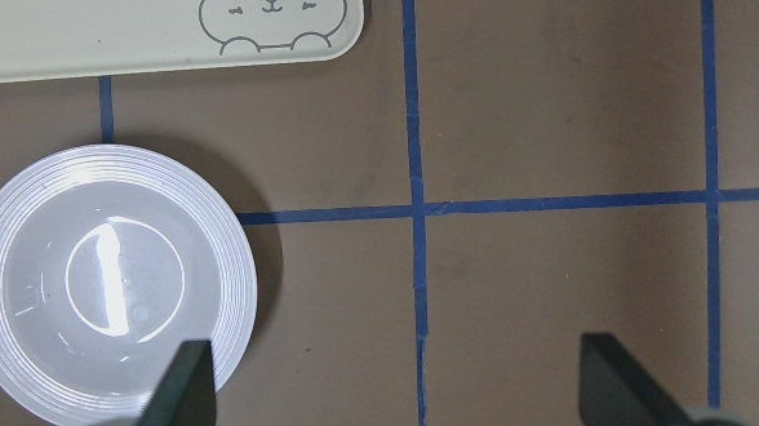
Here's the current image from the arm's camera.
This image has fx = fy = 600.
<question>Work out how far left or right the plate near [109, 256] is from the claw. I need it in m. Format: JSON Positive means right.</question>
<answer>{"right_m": -0.204}</answer>
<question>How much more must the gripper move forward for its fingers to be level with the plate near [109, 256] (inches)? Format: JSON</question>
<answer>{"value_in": 12.3}</answer>
